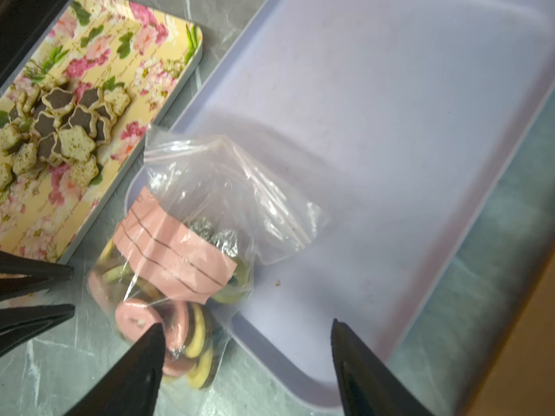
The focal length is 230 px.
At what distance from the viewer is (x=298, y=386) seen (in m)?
0.156

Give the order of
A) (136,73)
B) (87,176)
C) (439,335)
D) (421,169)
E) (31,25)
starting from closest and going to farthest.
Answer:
(439,335) < (421,169) < (87,176) < (136,73) < (31,25)

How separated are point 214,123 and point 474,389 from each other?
24.6cm

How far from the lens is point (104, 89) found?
234 mm

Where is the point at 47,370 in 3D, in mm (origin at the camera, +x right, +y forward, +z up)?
(-196, 177, -129)

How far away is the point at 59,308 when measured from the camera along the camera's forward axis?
6.04 inches

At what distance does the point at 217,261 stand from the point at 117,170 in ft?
0.463

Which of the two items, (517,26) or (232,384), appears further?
(517,26)

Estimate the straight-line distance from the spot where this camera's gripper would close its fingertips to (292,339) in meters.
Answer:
0.077

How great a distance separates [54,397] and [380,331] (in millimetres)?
257

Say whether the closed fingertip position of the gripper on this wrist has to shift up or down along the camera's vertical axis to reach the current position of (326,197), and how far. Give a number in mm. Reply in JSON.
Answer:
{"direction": "up", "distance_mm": 57}

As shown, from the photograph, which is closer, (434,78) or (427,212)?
(427,212)

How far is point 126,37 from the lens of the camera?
250 millimetres

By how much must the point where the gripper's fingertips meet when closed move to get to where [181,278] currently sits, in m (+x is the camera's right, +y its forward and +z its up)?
(-0.045, 0.036, 0.010)

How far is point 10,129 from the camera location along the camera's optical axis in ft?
0.718

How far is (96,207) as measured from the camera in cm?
19.1

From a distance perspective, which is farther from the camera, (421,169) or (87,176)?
(87,176)

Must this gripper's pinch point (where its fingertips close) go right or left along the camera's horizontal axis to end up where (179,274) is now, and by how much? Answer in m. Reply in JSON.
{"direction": "left", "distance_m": 0.046}

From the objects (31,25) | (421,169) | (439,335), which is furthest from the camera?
(31,25)

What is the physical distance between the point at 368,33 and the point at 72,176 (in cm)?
30.3

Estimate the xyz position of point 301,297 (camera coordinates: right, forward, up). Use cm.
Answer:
(1.5, 16.7, -5.8)

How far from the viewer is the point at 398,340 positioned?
15.6 centimetres

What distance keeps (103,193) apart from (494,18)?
1.144 feet

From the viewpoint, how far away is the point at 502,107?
0.184m

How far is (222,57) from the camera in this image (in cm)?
21.3

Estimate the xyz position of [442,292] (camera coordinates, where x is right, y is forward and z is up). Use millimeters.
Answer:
(103, 163, -49)

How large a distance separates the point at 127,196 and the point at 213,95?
0.398 feet
